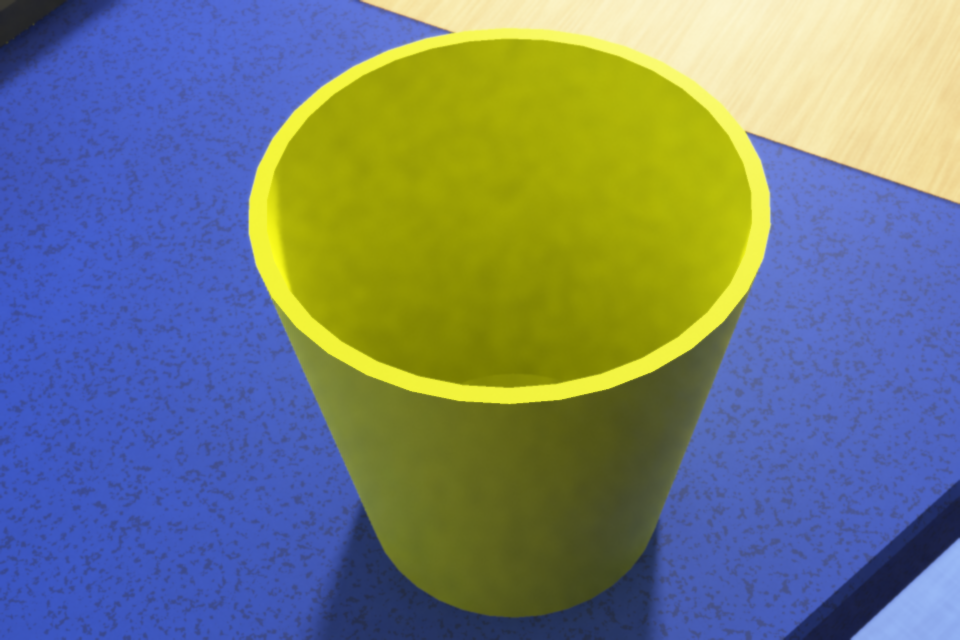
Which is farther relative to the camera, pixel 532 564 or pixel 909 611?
pixel 909 611

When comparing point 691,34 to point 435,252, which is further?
point 691,34

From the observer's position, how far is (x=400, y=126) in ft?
0.988

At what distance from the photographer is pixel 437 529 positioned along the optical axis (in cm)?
28.6

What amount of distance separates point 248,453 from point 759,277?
0.125 metres

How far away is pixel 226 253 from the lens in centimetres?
38.2

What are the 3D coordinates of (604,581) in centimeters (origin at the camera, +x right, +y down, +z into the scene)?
(2.5, 5.2, 31.5)

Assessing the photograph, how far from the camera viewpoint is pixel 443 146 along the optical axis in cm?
30.8

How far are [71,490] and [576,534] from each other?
117 mm

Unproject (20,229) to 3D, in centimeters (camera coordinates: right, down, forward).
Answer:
(-11.2, -2.2, 38.9)

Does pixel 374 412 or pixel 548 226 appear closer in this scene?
pixel 374 412

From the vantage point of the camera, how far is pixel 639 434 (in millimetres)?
262

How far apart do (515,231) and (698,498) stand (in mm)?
68

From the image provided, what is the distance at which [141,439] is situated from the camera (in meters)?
0.347

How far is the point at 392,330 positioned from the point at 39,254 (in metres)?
0.106

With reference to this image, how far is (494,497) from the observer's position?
0.883 feet

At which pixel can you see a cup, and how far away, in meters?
(511,279), 0.333 meters

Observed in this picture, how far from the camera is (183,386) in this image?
0.356 meters
